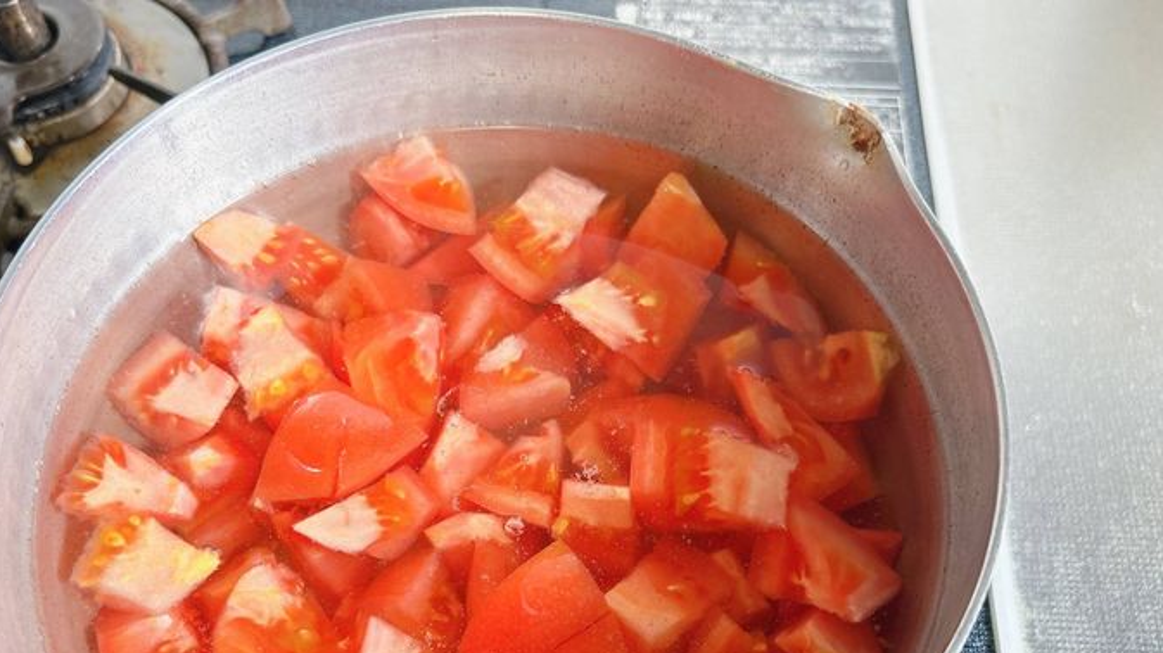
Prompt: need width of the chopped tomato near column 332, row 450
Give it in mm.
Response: Approx. 21mm.

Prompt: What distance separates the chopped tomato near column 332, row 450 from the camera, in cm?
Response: Approx. 32cm.

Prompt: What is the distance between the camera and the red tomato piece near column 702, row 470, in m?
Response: Approx. 0.32m.

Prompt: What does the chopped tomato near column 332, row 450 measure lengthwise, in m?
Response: Approx. 0.03m.

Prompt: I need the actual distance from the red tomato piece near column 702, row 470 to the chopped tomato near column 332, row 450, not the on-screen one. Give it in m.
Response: Approx. 0.07m.

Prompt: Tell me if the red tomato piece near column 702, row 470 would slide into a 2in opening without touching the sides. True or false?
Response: True.

